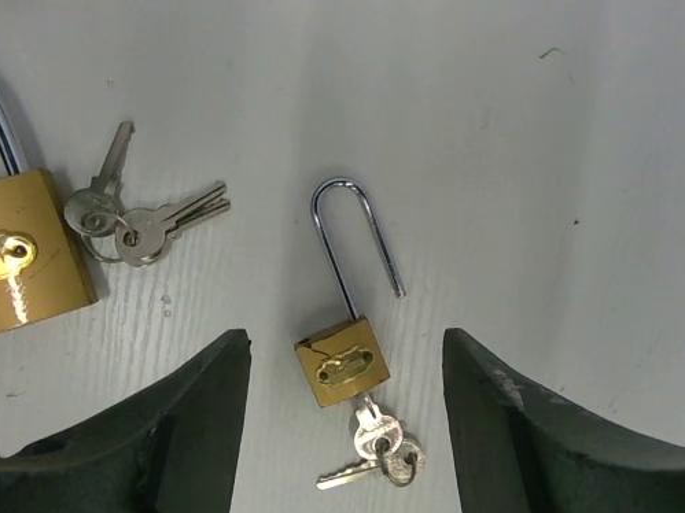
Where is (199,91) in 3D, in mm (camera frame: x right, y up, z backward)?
(-52, 61, -200)

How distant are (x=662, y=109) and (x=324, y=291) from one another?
0.157m

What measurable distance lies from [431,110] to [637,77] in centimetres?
8.7

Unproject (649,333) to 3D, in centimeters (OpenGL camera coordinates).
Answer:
(13.1, -3.3, -22.3)

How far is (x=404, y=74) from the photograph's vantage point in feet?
0.677

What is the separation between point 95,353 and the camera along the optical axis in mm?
202

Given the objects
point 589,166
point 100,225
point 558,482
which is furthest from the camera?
point 589,166

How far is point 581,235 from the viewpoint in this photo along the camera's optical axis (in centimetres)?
21.7

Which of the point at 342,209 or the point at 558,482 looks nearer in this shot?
the point at 558,482

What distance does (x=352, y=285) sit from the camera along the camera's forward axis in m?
0.210

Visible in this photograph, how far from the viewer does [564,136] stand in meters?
0.214

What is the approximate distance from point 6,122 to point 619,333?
24.8cm

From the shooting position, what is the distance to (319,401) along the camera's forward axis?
0.201 metres

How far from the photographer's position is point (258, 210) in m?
0.204

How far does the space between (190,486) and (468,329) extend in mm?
145

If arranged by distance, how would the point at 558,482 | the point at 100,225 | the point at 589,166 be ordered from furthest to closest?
1. the point at 589,166
2. the point at 100,225
3. the point at 558,482

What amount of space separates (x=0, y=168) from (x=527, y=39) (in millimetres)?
203

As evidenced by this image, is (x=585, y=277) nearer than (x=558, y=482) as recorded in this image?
No

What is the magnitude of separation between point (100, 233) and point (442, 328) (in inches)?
5.29

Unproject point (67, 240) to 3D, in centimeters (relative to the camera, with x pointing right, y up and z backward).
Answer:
(-9.5, 0.5, -18.7)

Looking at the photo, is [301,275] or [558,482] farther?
[301,275]

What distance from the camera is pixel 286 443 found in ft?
0.693

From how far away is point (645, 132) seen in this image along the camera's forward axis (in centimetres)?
21.7
